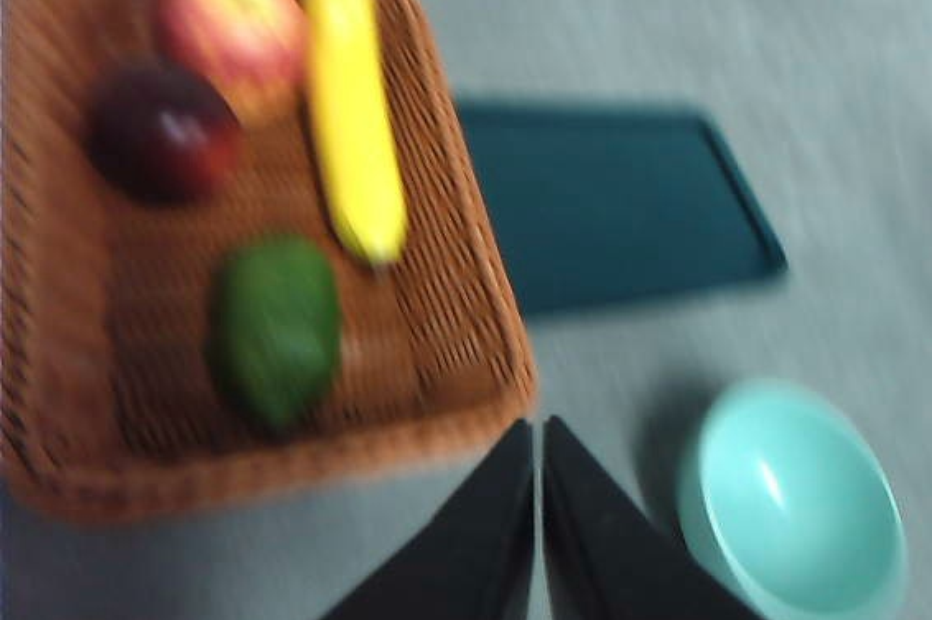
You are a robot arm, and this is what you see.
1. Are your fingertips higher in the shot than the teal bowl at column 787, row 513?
Yes.
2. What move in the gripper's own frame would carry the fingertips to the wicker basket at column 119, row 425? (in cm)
The fingertips will meet the wicker basket at column 119, row 425 after a gripper-frame move of 17.1 centimetres left, 9.8 centimetres down and 15.7 centimetres forward.
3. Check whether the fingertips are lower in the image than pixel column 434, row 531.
No.
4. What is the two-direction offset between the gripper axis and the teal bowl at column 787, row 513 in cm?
13.7 centimetres right and 20.8 centimetres down to line up with the teal bowl.
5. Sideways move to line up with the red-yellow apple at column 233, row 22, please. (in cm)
Maybe 14.2 centimetres left.
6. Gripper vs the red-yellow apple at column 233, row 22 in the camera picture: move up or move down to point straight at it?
It has to go up to point at the red-yellow apple at column 233, row 22.
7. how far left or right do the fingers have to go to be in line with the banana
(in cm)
Probably 9.9 centimetres left.
